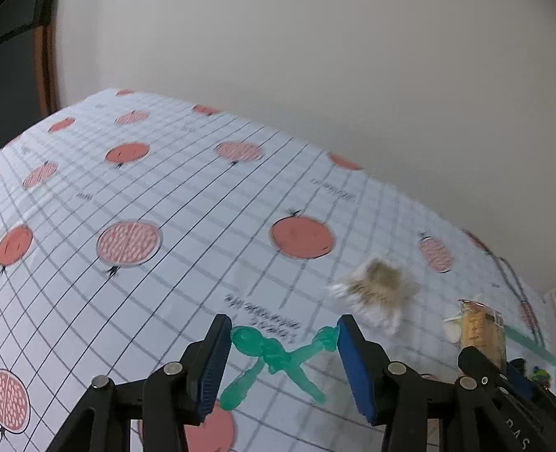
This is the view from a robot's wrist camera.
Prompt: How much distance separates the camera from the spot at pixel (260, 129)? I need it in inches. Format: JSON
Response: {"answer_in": 17}

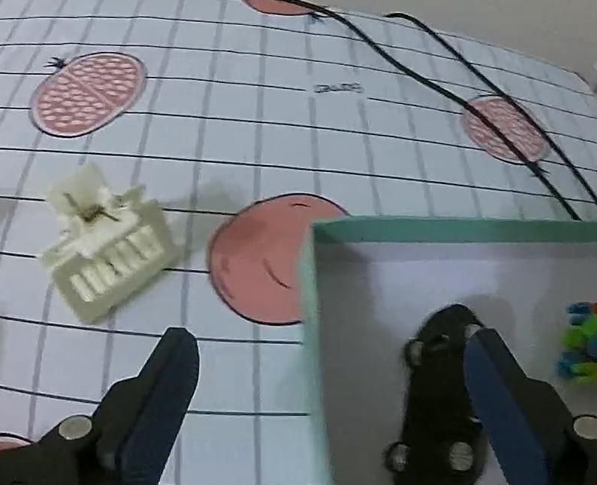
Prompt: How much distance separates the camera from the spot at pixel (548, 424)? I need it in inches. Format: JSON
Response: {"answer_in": 3}

